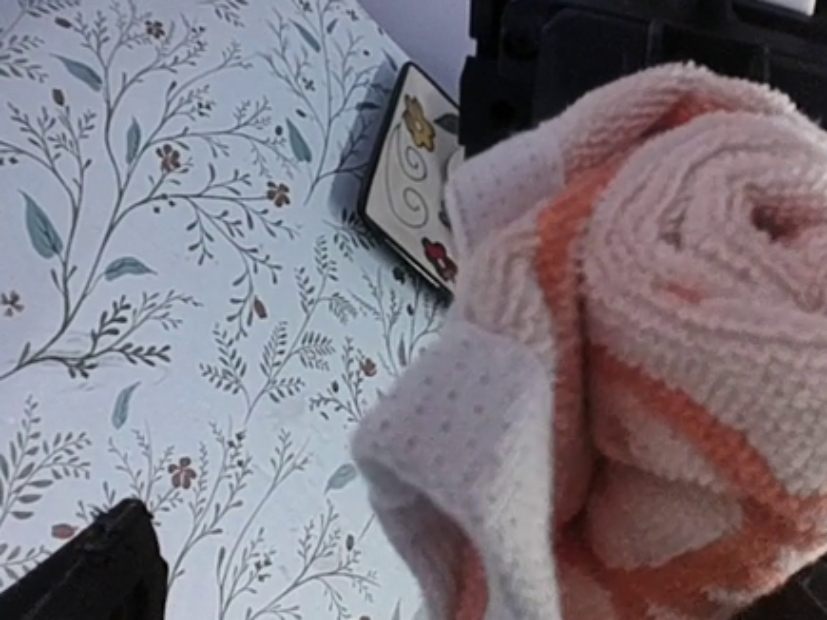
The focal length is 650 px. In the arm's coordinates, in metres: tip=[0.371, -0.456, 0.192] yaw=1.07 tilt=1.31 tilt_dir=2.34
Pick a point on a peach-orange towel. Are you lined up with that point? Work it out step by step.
Peach-orange towel: at (710, 347)
Going straight down, the gripper lands at: (430, 543)
Offset right in the picture ≈ -0.026 m, after correcting for the viewing angle (in raw pixels, the point is right of the landing spot)
Offset up in the picture ≈ 0.003 m
Picture right, in the arm's axes = (cos(yaw), sin(yaw)) = (cos(1.07), sin(1.07)) = (0.480, 0.877)
Picture up, in the arm's axes = (-sin(yaw), cos(yaw)) = (-0.877, 0.480)
Move = offset right · picture right + offset up · picture up = -0.026 · (0.480, 0.877) + 0.003 · (-0.877, 0.480) = (-0.015, -0.021) m
New position = tip + move = (0.371, -0.456) + (-0.015, -0.021) = (0.356, -0.477) m
Distance to move = √((-0.015)² + (-0.021)²) = 0.026 m
Lined up (within 0.02 m)? 0.026 ≥ 0.02, so no
